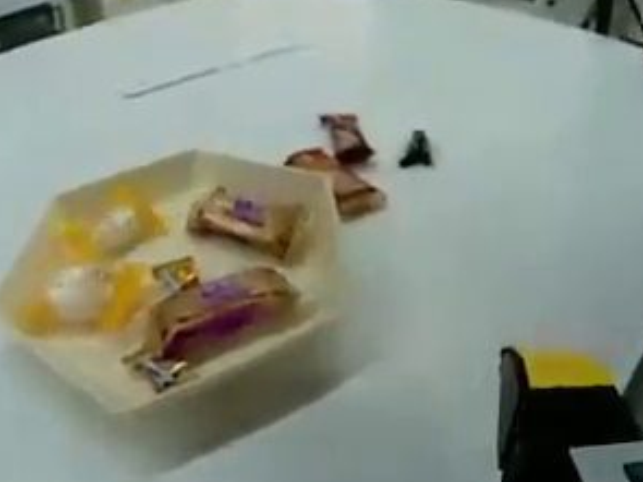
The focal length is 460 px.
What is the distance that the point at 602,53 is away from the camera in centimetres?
61.6

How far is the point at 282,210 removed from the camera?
30.2cm

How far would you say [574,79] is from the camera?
527 mm

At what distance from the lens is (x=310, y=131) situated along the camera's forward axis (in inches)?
16.99

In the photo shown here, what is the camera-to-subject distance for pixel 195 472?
18.4 centimetres

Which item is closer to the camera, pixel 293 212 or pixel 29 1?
pixel 293 212

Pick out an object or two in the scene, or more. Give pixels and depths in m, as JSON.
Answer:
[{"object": "white table", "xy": [471, 101], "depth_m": 0.476}, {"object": "pale hexagonal container", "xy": [243, 365], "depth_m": 0.206}]

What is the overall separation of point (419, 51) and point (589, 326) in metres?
0.49

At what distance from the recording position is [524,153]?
387 mm

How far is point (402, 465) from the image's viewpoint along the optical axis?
0.19 m

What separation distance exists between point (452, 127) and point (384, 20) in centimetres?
43.6

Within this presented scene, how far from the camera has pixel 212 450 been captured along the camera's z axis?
194mm

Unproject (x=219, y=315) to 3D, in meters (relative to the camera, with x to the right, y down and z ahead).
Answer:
(-0.050, 0.038, 0.229)

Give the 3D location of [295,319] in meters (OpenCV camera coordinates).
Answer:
(-0.013, 0.042, 0.247)

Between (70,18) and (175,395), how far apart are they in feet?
10.58

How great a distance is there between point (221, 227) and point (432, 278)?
0.450 ft

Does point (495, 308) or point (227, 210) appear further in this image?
point (227, 210)

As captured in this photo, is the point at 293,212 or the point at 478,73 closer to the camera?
the point at 293,212
